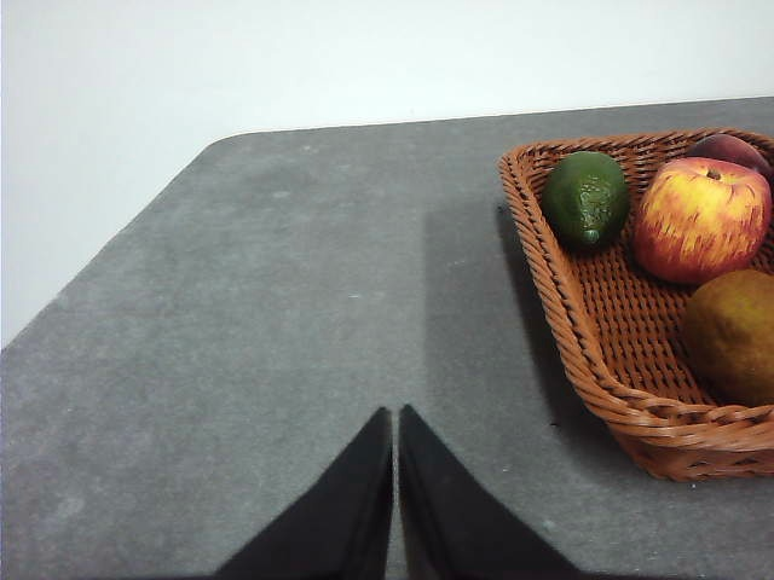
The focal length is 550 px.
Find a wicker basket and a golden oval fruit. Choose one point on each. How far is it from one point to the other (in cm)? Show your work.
Wicker basket: pixel (569, 317), depth ≈ 24.8 cm
Golden oval fruit: pixel (733, 336), depth ≈ 24.2 cm
Gap in the image plane ≈ 7.0 cm
Depth gap = 24.8 − 24.2 = 0.6 cm
Distance = √(gap in the image plane² + depth gap²) = √(7.0² + 0.6²) = 7.0 cm
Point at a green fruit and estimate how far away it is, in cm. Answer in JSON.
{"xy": [585, 197], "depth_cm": 34.8}
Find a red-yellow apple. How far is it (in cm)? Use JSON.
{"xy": [702, 216], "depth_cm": 29.5}
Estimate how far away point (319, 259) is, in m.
0.424
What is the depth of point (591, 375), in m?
0.210
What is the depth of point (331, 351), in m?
0.329
